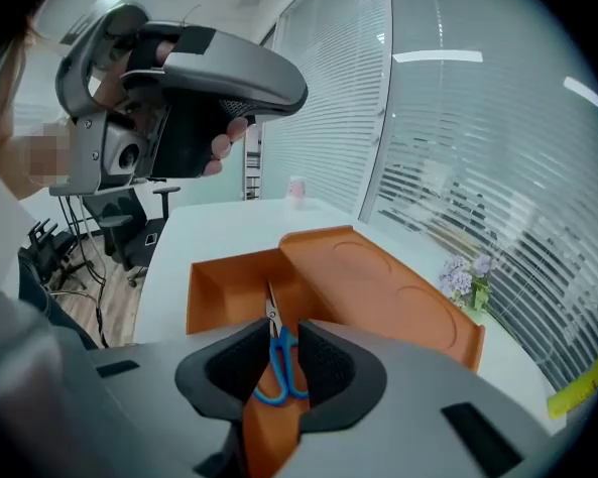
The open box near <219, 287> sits 17.9 cm from the camera.
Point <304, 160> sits 74.1 cm from the camera.
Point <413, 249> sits 38.1 cm from the camera.
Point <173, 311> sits 14.7 cm from the camera.
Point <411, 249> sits 38.6 cm from the camera.
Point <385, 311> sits 13.2 cm from the camera.
